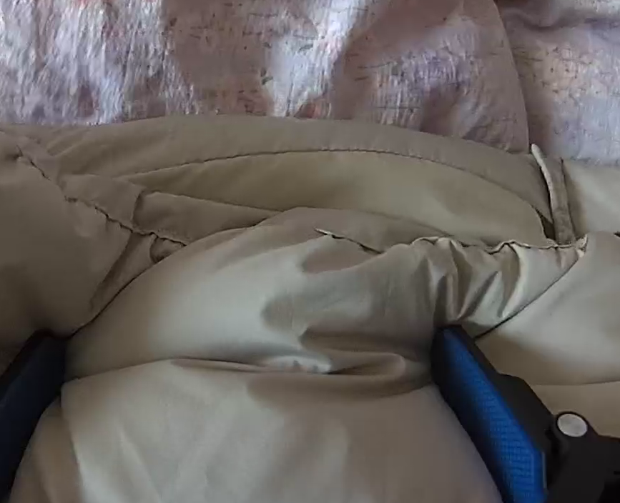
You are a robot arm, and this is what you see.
### Estimate depth: the surface at x=44, y=396. In cm, please.
9.0

### Which is the far one, the surface at x=452, y=289 or the surface at x=357, y=90?
surface at x=357, y=90

### Where along the depth axis is the surface at x=525, y=321, counting from the camera (cm)?
11.6

### Looking at this photo, would you say the surface at x=402, y=63 is nearer to the camera than the surface at x=91, y=310? Write 1 for yes and 0 for no.
0

### What's the length of the vector from the surface at x=91, y=310 to the surface at x=113, y=96 (cm)?
7.7

